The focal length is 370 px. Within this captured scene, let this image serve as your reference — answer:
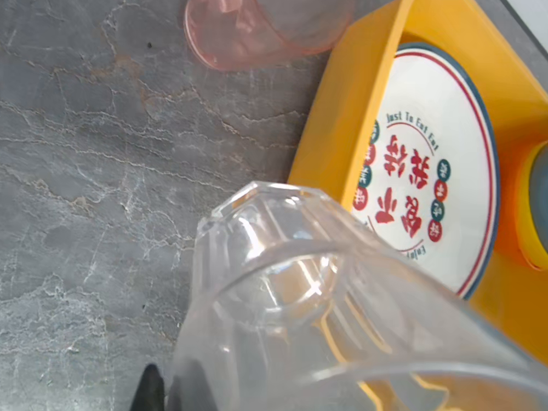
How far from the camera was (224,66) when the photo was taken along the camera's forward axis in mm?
223

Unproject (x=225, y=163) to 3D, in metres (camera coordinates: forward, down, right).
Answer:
(0.250, -0.027, -0.034)

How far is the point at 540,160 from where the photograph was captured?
0.376 m

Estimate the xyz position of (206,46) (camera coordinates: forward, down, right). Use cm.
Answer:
(21.3, -9.0, -4.1)

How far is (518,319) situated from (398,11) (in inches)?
14.15

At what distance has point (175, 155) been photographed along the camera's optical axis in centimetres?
22.5

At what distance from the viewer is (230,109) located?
9.84 inches

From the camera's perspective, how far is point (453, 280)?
35.5cm

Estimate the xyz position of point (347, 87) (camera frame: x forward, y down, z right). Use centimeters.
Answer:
(25.3, -7.1, 4.4)

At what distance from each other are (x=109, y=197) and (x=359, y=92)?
16.2 cm

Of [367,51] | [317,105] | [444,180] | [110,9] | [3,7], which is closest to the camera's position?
[3,7]

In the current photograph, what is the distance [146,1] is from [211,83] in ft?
0.208

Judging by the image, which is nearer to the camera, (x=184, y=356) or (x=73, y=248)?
(x=184, y=356)

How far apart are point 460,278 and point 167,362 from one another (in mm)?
250

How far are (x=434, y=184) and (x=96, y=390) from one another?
30.1cm

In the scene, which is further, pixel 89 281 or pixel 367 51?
pixel 367 51

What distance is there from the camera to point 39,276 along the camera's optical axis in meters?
0.176

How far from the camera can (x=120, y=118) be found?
20.0 cm

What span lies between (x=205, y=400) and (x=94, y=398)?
164 mm

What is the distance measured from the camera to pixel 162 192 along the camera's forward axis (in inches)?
8.71

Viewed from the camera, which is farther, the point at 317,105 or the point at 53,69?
the point at 317,105

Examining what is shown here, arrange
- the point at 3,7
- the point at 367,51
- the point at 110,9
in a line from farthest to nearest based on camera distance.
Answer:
the point at 367,51 → the point at 110,9 → the point at 3,7

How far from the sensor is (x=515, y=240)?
386mm
